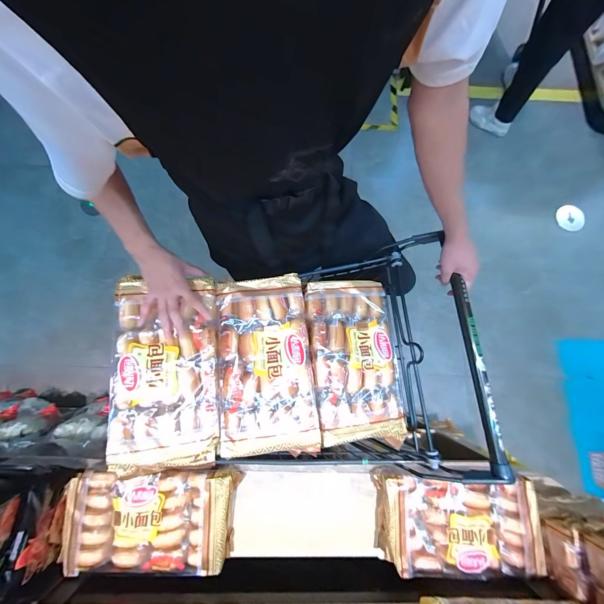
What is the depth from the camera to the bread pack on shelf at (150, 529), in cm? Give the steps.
Edges: (62, 523), (232, 521)
True span across the line of sight ≈ 36.9 cm
Span in the image = √((232 - 62)² + (523 - 521)²) = 170 px
Focal length ≈ 260 px
Distance = focal length × true span / span in the image = 260 × 36.9 / 170 = 56.4 cm
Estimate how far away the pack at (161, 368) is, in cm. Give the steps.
Edges: (139, 277), (139, 472)
True span across the line of sight ≈ 38.0 cm
Span in the image = 472 - 277 = 195 px
Distance = focal length × true span / span in the image = 260 × 38.0 / 195 = 50.7 cm
